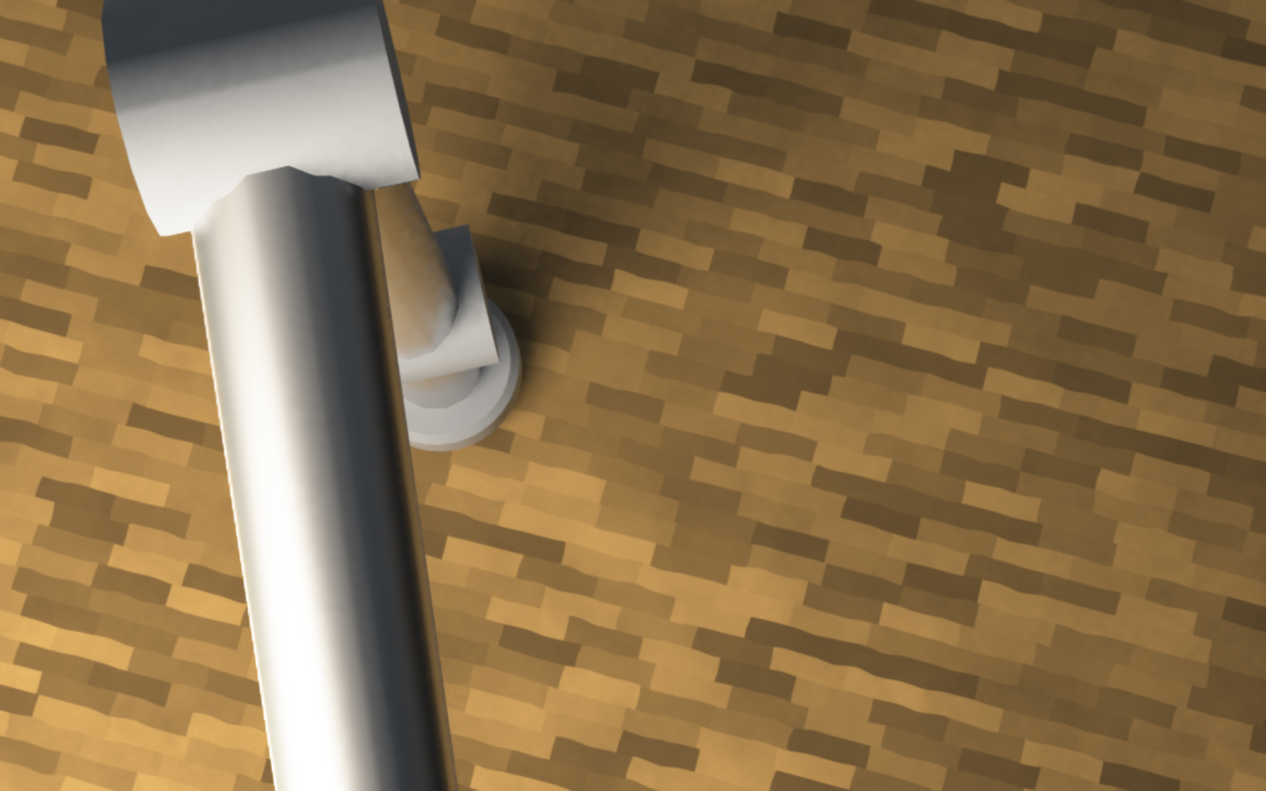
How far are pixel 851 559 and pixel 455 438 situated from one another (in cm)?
20.1

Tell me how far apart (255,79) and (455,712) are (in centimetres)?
64.1

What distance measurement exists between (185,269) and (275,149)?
638 mm

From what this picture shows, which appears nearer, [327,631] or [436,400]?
[327,631]

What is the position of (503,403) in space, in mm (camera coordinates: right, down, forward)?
(-62, 4, 1171)

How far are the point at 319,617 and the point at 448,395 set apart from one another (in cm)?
53.3

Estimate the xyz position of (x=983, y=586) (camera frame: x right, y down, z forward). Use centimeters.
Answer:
(17.0, 9.3, 119.0)

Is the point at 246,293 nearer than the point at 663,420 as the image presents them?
Yes

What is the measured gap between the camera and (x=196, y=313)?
121.0 cm

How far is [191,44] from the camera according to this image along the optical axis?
585 mm

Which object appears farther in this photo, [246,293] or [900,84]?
[900,84]

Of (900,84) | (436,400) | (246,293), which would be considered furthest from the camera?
(900,84)

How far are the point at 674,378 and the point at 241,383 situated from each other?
0.612m

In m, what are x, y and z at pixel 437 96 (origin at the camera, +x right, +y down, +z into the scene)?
(-0.097, -0.149, 1.225)

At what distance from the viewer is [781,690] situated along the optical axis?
1183 millimetres

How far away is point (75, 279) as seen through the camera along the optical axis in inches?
47.74

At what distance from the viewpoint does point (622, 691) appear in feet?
3.883

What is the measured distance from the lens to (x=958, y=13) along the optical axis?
1.230 metres

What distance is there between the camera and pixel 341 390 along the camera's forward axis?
1.979 feet

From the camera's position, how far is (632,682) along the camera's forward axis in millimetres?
1184

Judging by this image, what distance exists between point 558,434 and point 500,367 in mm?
52

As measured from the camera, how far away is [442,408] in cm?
116.8

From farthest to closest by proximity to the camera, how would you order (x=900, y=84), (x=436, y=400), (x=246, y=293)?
(x=900, y=84), (x=436, y=400), (x=246, y=293)
